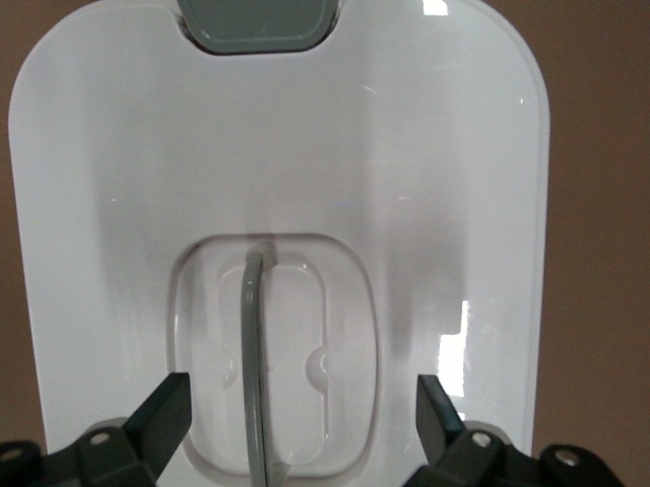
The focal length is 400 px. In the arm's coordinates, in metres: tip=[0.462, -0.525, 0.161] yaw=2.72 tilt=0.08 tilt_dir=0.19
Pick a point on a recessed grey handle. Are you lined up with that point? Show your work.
Recessed grey handle: at (253, 364)
Where the gripper would land: (307, 381)
Gap right in the image ≈ -0.024 m
Gap up in the image ≈ 0.009 m
Image right, in the arm's axes = (cos(yaw), sin(yaw)) = (cos(2.72), sin(2.72)) = (-0.912, 0.409)
Image up, in the arm's axes = (-sin(yaw), cos(yaw)) = (-0.409, -0.912)
Move = gap right × image right + gap up × image up = -0.024 × (-0.912, 0.409) + 0.009 × (-0.409, -0.912) = (0.018, -0.018) m
Goal = tip + move = (0.462, -0.525) + (0.018, -0.018) = (0.480, -0.543) m
Length of the move = √(0.018² + (-0.018)²) = 0.025 m
Lined up (within 0.02 m)? 0.025 ≥ 0.02, so no
